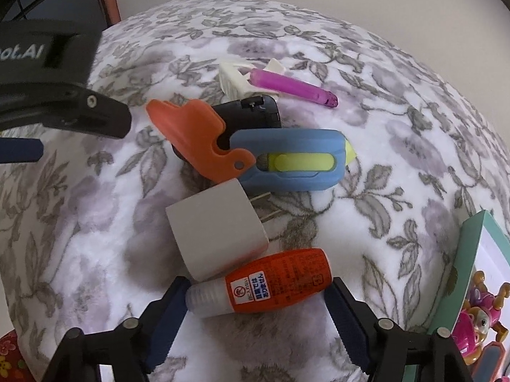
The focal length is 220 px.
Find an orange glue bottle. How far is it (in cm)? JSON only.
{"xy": [280, 279], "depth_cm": 10.2}
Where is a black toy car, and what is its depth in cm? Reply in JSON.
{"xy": [249, 110], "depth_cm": 12.6}
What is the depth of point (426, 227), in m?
0.131
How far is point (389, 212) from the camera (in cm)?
13.5
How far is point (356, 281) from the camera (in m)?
0.120
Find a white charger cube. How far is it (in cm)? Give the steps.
Position in the image: (213, 229)
Edge pixels: (178, 248), (256, 213)
Apparent span = √((256 − 178)² + (248 − 213)²) = 85 px
Physical span ≈ 4.2 cm
Distance = focal length × physical span ÷ apparent span = 220 × 4.2 ÷ 85 = 10.9 cm
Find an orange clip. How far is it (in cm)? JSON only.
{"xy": [194, 136], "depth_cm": 11.1}
